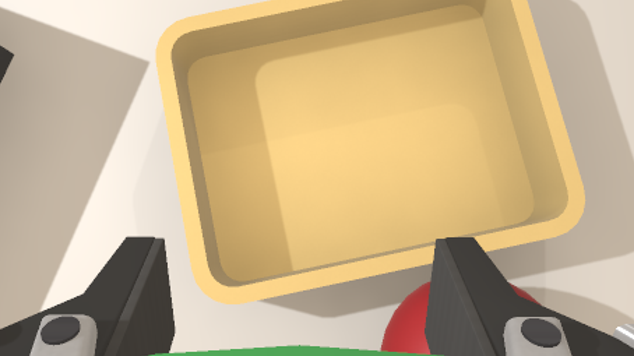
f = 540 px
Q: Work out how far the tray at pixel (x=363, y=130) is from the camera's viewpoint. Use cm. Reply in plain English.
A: Its depth is about 20.5 cm.
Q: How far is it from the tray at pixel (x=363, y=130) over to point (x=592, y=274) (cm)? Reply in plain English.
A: Around 9.9 cm, point to point.
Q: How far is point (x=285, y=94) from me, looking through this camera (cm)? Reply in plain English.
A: It's 20.6 cm away.
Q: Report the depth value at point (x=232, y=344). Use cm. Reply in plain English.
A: Its depth is about 19.8 cm.
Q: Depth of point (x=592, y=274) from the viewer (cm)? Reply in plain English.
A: Close to 20.4 cm.
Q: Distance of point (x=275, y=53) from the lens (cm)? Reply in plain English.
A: That's 20.8 cm.
